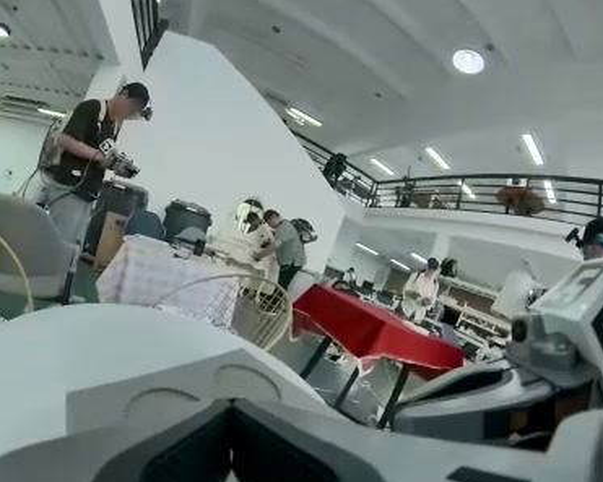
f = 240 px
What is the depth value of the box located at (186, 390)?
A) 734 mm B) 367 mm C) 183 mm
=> C) 183 mm
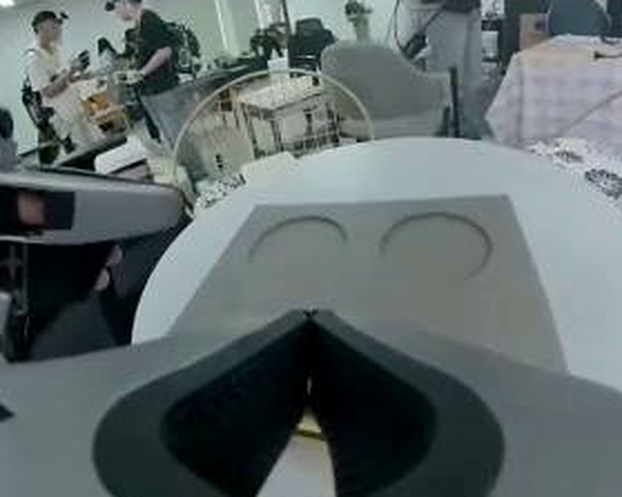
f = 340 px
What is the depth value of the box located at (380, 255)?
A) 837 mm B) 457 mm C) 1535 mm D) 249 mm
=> D) 249 mm
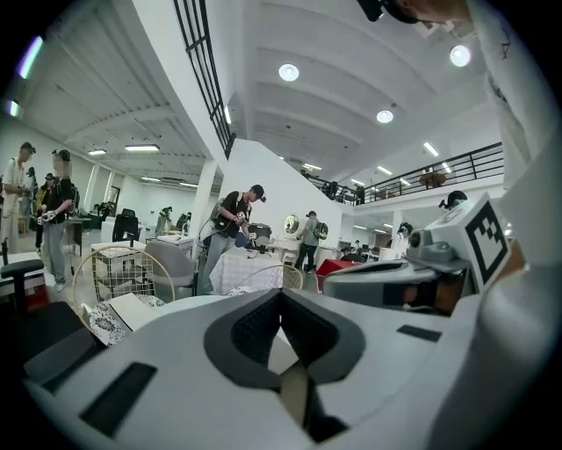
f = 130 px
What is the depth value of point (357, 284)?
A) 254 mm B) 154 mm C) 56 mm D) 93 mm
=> D) 93 mm
